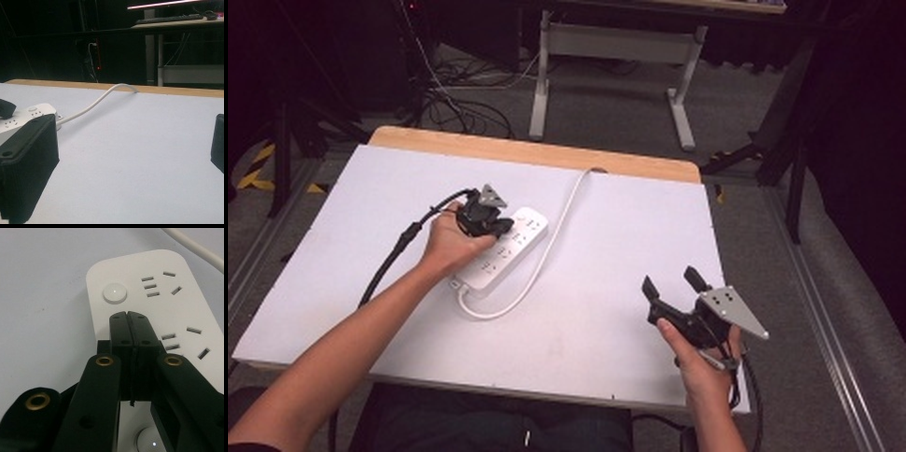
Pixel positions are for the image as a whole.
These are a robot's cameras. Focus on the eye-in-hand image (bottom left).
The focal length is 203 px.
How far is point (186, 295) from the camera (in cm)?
12.4
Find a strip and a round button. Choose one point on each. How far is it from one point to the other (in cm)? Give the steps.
Strip: pixel (175, 307), depth ≈ 12.1 cm
Round button: pixel (114, 292), depth ≈ 12.9 cm
Difference across the image ≈ 3.8 cm
Depth difference = 12.9 − 12.1 = 0.8 cm
Distance = √(difference across the image² + depth difference²) = √(3.8² + 0.8²) = 3.9 cm
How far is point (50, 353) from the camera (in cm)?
15.0
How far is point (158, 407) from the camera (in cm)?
7.8
